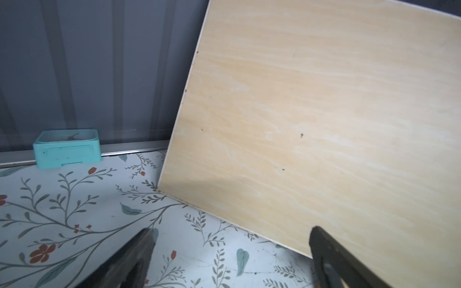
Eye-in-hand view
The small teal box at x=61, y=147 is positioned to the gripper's left.
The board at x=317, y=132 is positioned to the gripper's right.
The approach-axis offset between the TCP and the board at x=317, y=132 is 4.5 inches.
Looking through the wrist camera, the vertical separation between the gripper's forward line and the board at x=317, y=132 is 0.5 inches up.
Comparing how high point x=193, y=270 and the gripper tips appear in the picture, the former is lower.
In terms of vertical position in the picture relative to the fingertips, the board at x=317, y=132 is further up.
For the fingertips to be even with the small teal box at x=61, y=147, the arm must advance 4.3 inches.
